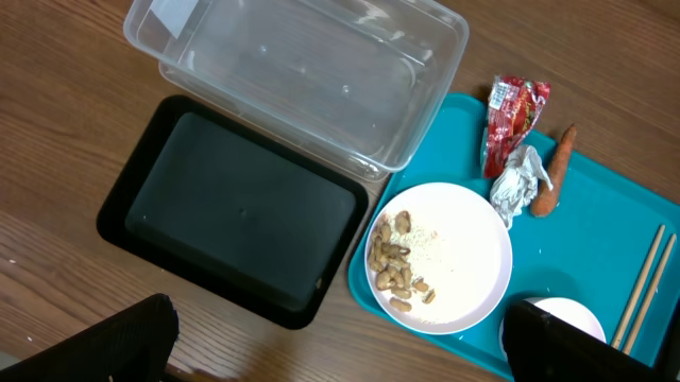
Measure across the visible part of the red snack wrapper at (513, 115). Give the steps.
Physical span ≈ 12.3 cm
Opposite edges: (497, 175), (524, 79)
Span in the image = √((524 - 497)² + (175 - 79)²) = 100 px
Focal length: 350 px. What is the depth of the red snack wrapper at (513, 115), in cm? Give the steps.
Depth = focal length × physical span / span in the image = 350 × 12.3 / 100 = 43.0 cm
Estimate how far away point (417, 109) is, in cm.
44.1
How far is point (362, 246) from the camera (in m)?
0.43
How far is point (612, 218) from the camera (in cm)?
46.7
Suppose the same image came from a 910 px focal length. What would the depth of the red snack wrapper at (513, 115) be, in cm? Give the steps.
Depth = focal length × physical span / span in the image = 910 × 12.3 / 100 = 111.9 cm
